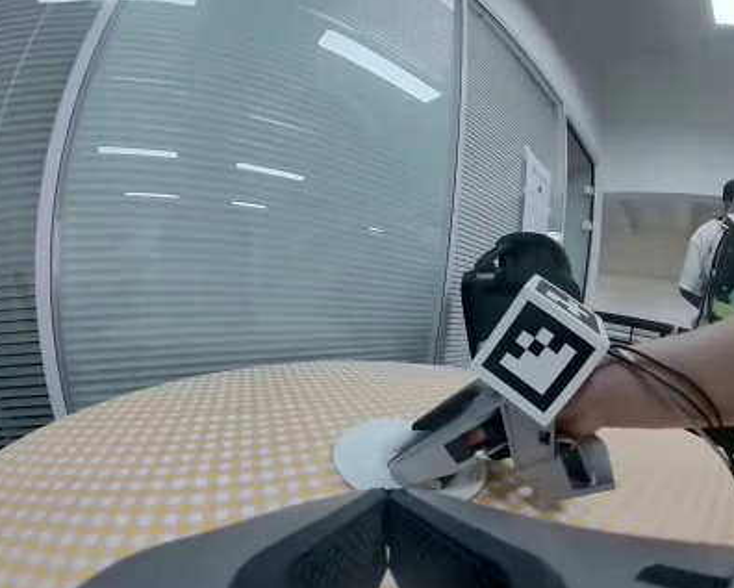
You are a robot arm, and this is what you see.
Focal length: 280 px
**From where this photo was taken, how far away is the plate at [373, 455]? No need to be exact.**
Around 9 inches

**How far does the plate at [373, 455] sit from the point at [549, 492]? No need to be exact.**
Around 6 inches

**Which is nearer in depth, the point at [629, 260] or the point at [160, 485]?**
The point at [160, 485]

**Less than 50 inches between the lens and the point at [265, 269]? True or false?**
True

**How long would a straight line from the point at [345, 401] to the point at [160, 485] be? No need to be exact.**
Around 11 inches

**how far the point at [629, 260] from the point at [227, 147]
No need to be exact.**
Around 123 inches

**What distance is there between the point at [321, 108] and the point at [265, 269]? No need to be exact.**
Around 17 inches

